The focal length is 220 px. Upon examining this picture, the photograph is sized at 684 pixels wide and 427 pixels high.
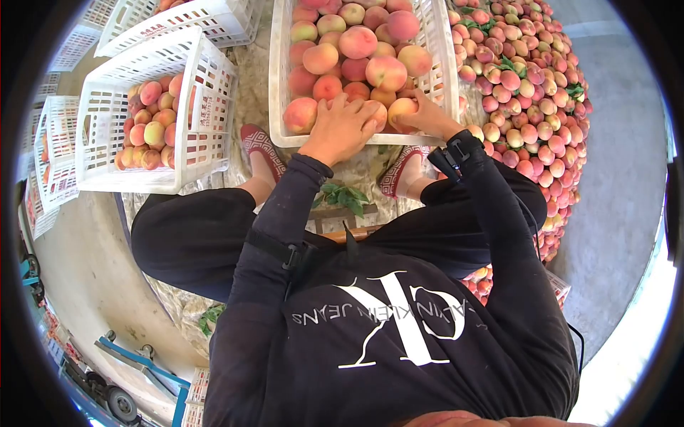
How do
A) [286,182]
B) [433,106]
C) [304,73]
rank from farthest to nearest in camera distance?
[304,73]
[433,106]
[286,182]

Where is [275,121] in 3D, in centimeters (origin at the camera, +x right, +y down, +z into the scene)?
(-12.0, -14.9, 32.4)

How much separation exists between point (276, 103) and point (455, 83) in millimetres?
339

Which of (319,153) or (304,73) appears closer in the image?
(319,153)

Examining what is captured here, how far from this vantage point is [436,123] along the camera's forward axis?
1.071ft

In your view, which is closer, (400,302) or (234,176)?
(400,302)

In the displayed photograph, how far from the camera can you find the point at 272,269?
262 mm

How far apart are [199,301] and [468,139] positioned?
1026 mm

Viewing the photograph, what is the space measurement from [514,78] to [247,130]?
874 mm

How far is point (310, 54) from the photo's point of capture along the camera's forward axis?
0.34 m

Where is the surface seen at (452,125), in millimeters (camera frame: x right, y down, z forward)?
(174, -145, 318)

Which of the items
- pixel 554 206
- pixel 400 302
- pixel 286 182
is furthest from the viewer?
pixel 554 206

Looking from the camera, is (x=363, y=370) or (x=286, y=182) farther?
(x=286, y=182)

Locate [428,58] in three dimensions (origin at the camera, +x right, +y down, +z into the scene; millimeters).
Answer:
(169, -326, 358)

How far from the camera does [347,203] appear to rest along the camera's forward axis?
2.256 feet

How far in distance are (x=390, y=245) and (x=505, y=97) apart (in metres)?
0.68

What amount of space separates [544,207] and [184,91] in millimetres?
733

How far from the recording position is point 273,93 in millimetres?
309

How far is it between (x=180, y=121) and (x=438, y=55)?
530 millimetres

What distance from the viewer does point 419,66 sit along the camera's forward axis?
1.200 ft

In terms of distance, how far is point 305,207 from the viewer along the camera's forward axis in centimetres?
29.8

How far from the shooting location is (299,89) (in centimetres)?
41.5

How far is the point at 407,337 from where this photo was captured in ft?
0.60
